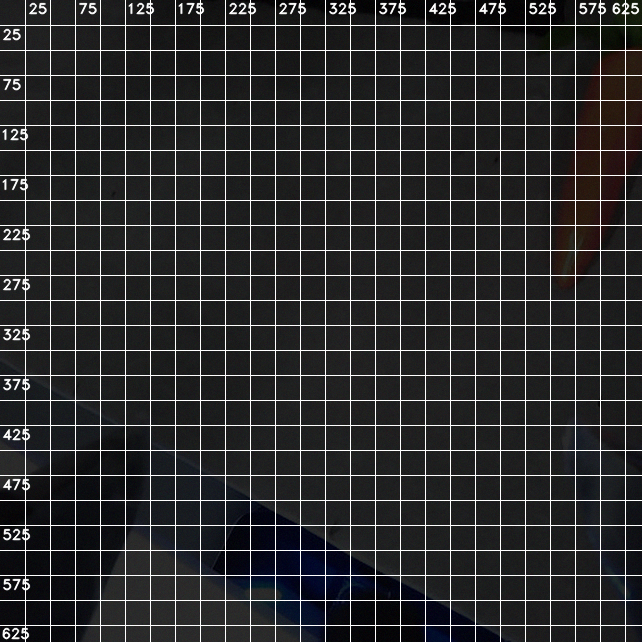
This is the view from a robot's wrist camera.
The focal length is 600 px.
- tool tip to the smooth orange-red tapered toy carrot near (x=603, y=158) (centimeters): 26.5
